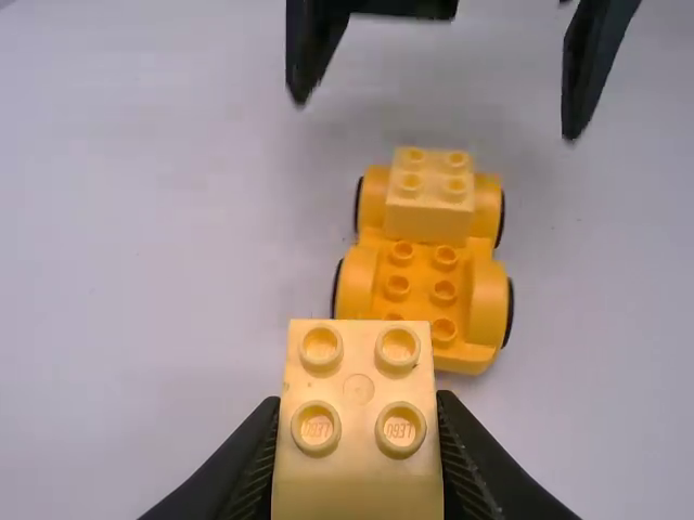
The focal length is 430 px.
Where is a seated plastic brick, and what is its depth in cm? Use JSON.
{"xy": [431, 211], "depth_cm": 15.2}
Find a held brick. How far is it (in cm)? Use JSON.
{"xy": [358, 467], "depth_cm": 7.9}
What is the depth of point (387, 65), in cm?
30.2
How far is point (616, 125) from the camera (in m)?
0.25
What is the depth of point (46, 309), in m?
0.17
